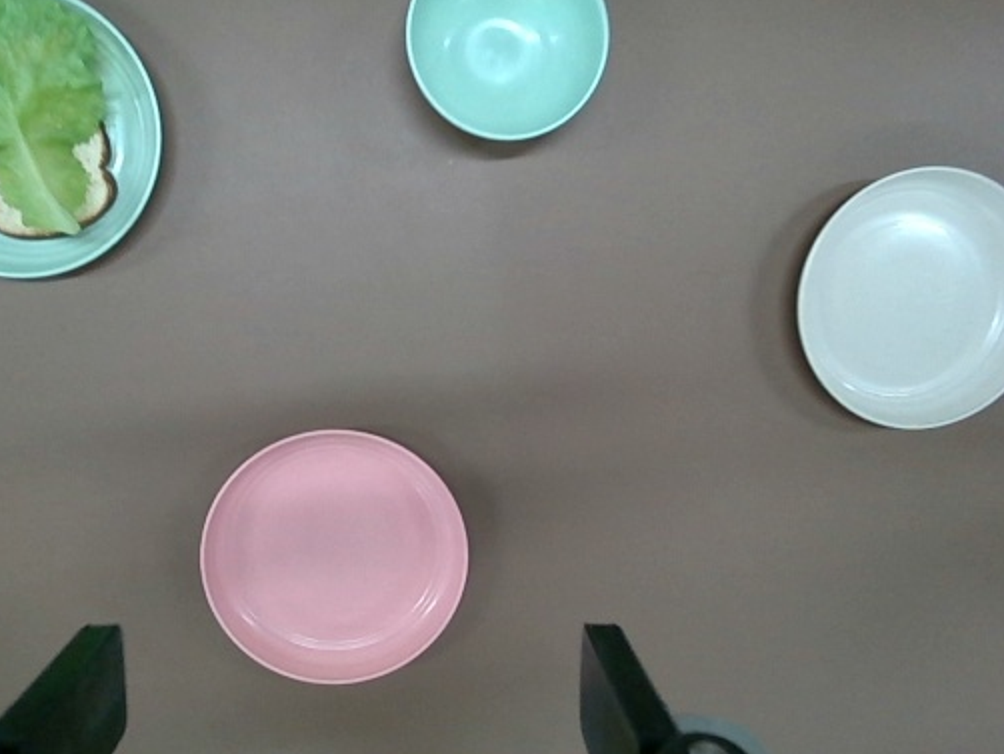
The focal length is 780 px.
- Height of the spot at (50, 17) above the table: 2.7 cm
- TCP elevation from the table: 42.1 cm
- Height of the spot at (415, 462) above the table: 2.0 cm
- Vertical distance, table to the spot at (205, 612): 0.0 cm
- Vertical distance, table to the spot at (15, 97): 3.3 cm
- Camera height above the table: 57.7 cm
